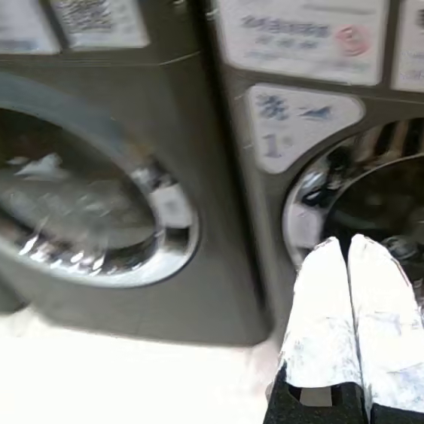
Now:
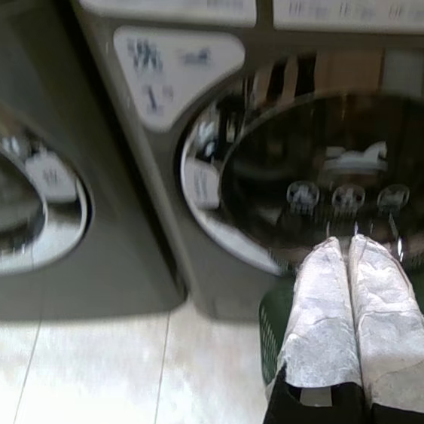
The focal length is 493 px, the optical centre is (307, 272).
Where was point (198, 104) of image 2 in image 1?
[312, 153]
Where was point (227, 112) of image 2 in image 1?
[335, 163]
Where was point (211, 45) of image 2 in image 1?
[334, 103]
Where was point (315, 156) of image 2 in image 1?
[413, 212]
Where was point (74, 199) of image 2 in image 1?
[186, 228]
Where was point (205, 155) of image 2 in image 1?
[310, 201]
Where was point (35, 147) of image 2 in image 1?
[163, 178]
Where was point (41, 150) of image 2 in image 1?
[168, 182]
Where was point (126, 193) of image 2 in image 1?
[232, 228]
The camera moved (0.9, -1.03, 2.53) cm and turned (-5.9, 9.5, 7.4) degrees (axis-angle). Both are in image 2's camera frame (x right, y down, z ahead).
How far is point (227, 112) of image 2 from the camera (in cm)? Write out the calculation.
In image 1: (335, 163)
Lens distortion: small
Without the rotation = (335, 163) rotated by (5.9, -9.5, -7.4) degrees = (235, 110)
Shift in x = 235 - 227 = 8 px, too small to triangulate
Depth by eye ≈ 63.0 cm
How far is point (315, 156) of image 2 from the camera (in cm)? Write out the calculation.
In image 1: (413, 212)
Lens distortion: small
Without the rotation = (413, 212) rotated by (5.9, -9.5, -7.4) degrees = (319, 153)
Shift in x = 319 - 315 = 4 px, too small to triangulate
Depth by eye ≈ 71.5 cm
